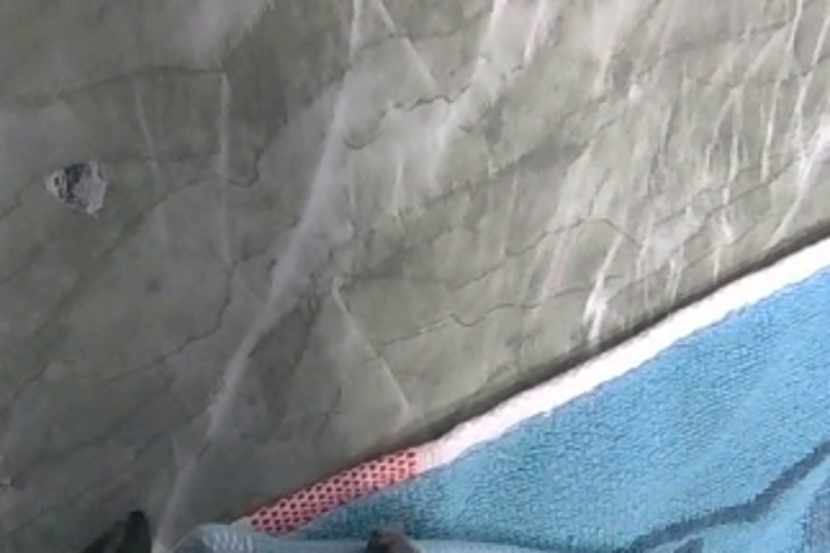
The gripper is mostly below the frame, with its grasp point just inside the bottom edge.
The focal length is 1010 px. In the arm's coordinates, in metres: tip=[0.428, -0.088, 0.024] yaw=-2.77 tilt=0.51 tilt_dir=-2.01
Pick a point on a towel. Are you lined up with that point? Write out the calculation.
Towel: at (795, 505)
Going straight down, the gripper lands at: (237, 514)
Offset right in the image ≈ 0.121 m
Offset up in the image ≈ -0.028 m
Image right, in the arm's axes = (cos(yaw), sin(yaw)) = (cos(-2.77), sin(-2.77)) = (-0.932, -0.363)
Image up, in the arm's axes = (-sin(yaw), cos(yaw)) = (0.363, -0.932)
Move = offset right × image right + offset up × image up = 0.121 × (-0.932, -0.363) + (-0.028) × (0.363, -0.932) = (-0.123, -0.018) m
New position = tip + move = (0.428, -0.088) + (-0.123, -0.018) = (0.305, -0.106) m
Distance to move = √((-0.123)² + (-0.018)²) = 0.124 m
Lined up (within 0.02 m)? 0.124 ≥ 0.02, so no
